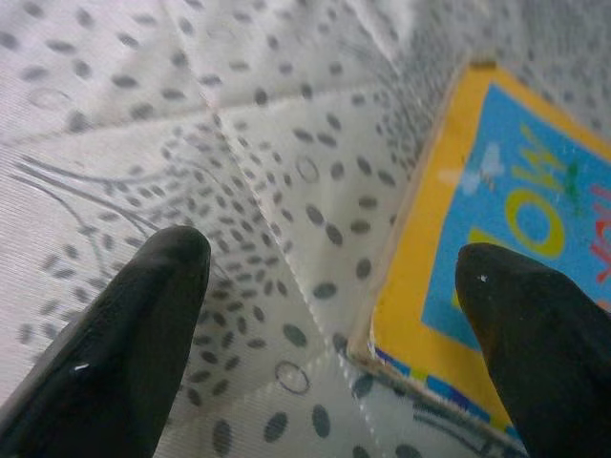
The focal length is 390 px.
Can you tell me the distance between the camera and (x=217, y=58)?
159mm

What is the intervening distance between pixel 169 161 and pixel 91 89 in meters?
0.039

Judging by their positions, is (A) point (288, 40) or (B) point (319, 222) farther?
(A) point (288, 40)

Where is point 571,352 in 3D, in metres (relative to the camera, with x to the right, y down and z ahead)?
(0.041, 0.020, 0.061)

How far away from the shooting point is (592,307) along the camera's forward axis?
0.067m

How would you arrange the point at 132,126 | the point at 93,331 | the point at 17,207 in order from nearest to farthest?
the point at 93,331 < the point at 17,207 < the point at 132,126

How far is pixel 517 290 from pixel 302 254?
71 mm

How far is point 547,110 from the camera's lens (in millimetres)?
194

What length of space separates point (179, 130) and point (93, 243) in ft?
0.165

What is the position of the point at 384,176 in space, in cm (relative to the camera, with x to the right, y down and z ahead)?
(2.9, -2.0, 15.4)

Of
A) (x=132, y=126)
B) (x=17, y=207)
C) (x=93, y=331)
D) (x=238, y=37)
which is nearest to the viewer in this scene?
(x=93, y=331)

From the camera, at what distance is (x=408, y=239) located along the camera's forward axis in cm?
13.9

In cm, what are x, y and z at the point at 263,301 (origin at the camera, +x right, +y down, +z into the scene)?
(-1.5, 2.3, 12.1)

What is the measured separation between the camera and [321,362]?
0.117 metres

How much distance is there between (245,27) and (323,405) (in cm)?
15.4

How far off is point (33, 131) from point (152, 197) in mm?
43

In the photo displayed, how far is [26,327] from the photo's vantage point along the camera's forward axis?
10.0 cm

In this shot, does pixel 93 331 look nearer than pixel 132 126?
Yes

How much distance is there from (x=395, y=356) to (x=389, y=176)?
2.75 inches

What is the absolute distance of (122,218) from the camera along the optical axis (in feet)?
0.393

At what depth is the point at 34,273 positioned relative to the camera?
0.348 feet

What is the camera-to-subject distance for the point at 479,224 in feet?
0.487
